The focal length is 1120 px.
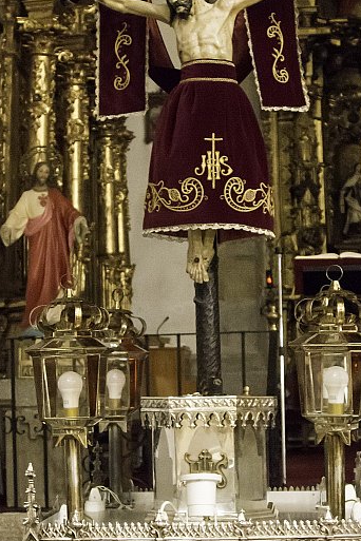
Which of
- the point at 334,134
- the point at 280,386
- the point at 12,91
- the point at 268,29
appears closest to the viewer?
the point at 268,29

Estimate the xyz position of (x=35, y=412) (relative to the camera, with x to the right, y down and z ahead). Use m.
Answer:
(-0.96, 0.94, 7.44)

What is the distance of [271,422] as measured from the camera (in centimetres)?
532

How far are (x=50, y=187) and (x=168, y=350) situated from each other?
6.18 feet

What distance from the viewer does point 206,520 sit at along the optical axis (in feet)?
13.2

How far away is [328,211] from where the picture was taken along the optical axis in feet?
44.0

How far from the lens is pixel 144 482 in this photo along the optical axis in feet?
24.7

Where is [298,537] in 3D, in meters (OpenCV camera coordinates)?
(0.40, 0.92, 3.83)

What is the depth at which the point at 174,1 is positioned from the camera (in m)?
4.65

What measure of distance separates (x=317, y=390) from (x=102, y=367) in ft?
2.79

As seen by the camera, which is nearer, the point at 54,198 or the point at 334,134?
the point at 54,198

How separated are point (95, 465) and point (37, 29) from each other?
3.96 m

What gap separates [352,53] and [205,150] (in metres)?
9.40

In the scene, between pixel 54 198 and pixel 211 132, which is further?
pixel 54 198

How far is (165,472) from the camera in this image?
452 cm

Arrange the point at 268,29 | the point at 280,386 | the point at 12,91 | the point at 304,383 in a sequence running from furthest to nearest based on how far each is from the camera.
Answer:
the point at 12,91 > the point at 280,386 > the point at 268,29 > the point at 304,383

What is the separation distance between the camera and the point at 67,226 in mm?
8068

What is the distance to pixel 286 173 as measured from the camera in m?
13.2

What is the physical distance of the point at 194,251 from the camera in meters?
4.78

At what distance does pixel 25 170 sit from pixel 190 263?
398cm

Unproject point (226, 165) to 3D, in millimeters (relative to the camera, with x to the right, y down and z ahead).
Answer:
(191, -439, 4680)

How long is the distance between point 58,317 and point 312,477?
4.19 metres

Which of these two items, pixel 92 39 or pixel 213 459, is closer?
pixel 213 459
